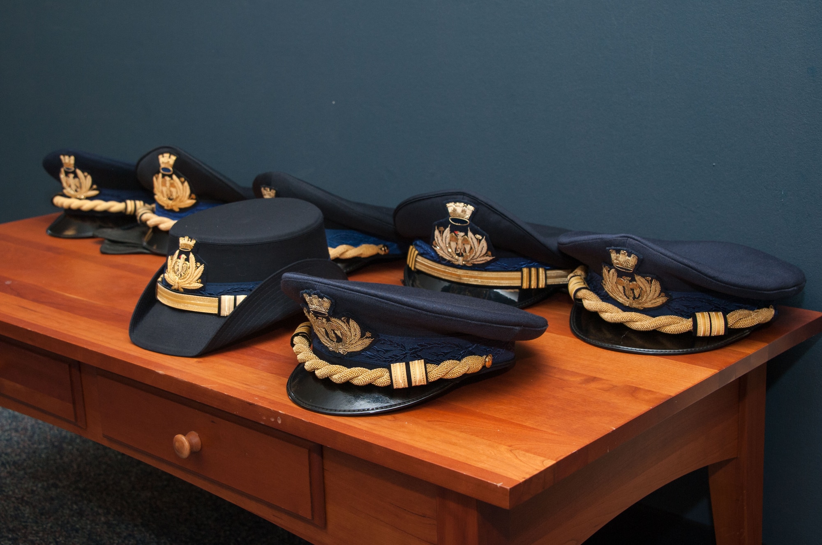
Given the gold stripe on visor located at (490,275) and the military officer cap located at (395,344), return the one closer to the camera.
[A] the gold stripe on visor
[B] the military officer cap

B

